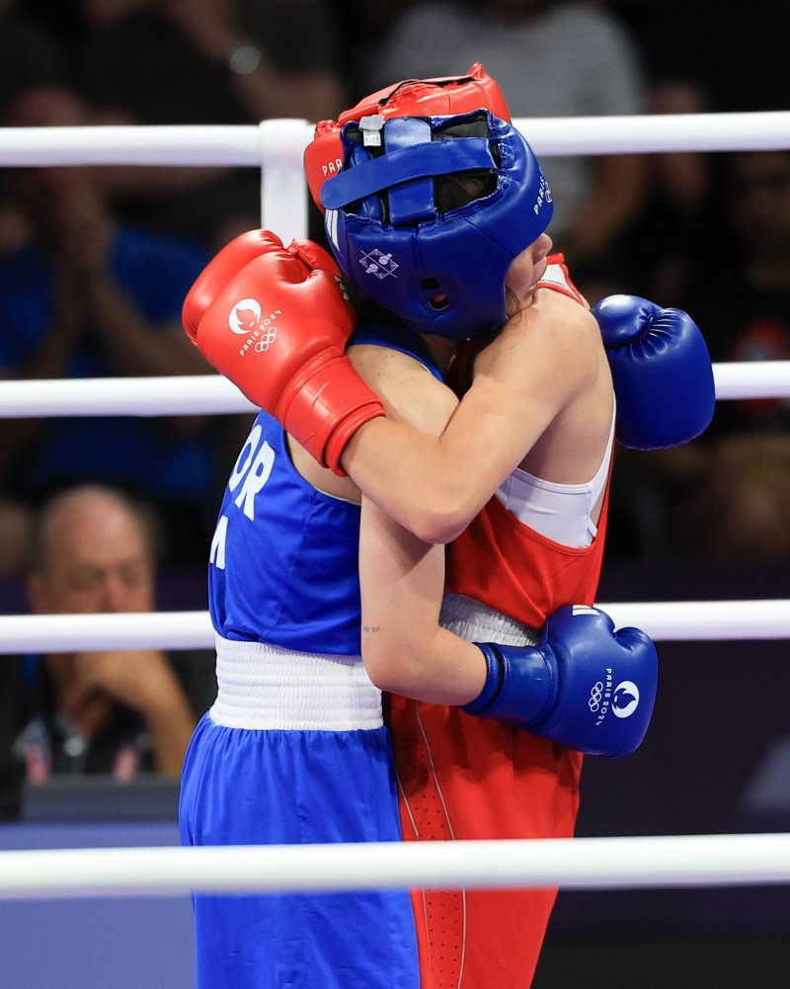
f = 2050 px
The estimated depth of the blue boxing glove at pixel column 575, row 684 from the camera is 7 feet.
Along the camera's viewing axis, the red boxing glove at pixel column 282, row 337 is 7 feet out.
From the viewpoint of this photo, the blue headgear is 7 feet away.
